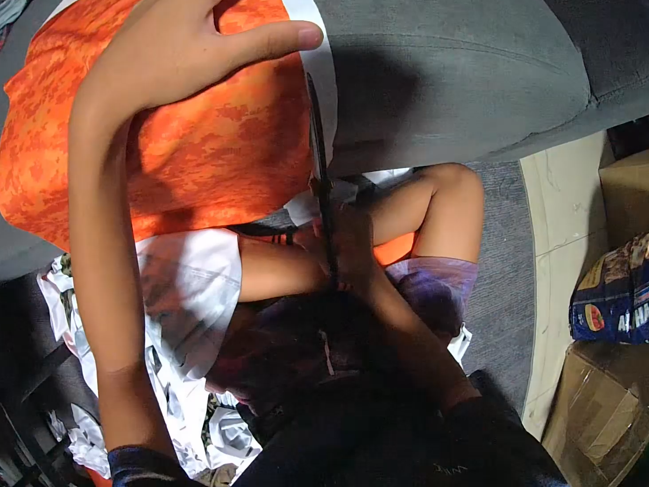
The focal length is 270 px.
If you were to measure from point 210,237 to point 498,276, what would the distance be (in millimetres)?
619

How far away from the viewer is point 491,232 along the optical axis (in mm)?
551

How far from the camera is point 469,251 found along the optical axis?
415 millimetres

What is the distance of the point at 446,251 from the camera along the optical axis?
41.4cm

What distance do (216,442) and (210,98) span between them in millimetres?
593

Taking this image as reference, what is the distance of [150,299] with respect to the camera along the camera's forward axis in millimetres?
327

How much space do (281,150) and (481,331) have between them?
615mm

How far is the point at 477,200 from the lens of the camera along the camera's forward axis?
418 millimetres

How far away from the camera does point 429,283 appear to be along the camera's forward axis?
0.41 m

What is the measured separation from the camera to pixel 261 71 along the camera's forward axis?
0.12m

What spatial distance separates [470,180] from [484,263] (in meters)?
0.23

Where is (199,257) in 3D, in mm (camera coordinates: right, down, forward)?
(-180, 19, 363)

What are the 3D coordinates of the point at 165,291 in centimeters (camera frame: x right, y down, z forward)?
(-22.9, 6.9, 34.1)

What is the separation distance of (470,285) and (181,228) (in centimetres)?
47.4

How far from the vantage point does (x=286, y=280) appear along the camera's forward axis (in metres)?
0.42

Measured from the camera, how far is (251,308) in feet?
1.36

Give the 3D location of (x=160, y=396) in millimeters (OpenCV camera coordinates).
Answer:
(-333, 313, 418)
